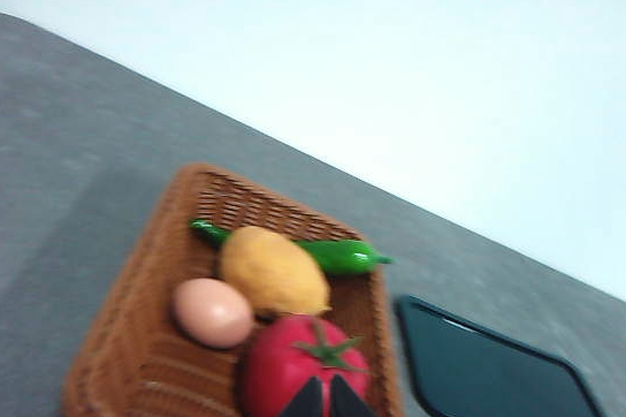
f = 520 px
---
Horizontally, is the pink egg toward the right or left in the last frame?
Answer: left
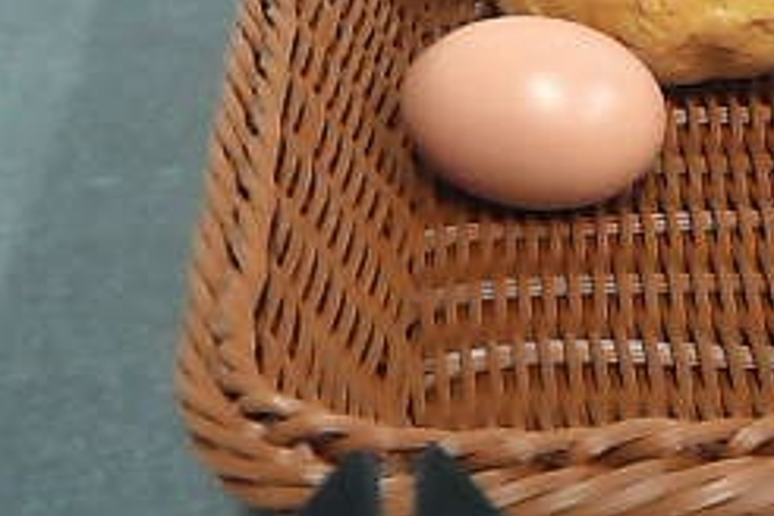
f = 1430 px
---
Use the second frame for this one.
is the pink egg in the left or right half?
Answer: right
